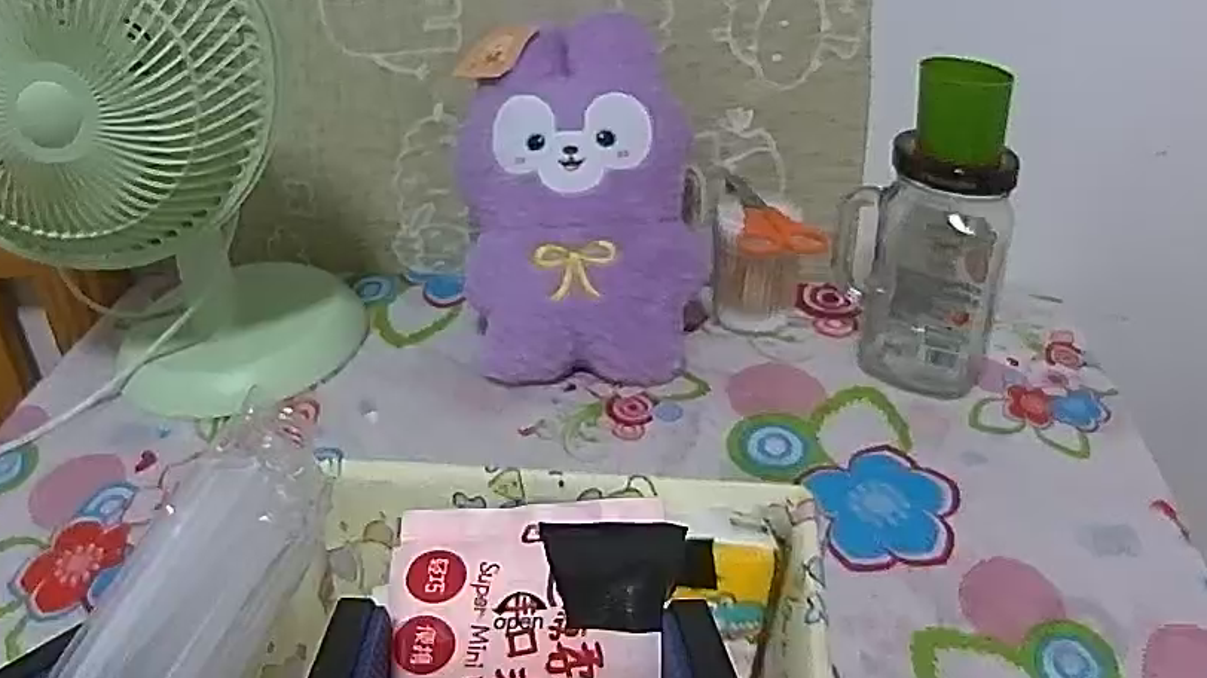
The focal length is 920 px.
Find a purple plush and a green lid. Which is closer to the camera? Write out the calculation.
Purple plush: pixel (589, 260), depth ≈ 49.7 cm
Green lid: pixel (960, 100), depth ≈ 40.8 cm
Comparison: 40.8 < 49.7
Closer: green lid
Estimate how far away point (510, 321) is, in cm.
51.5
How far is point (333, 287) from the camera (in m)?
0.609
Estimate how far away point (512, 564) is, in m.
0.126
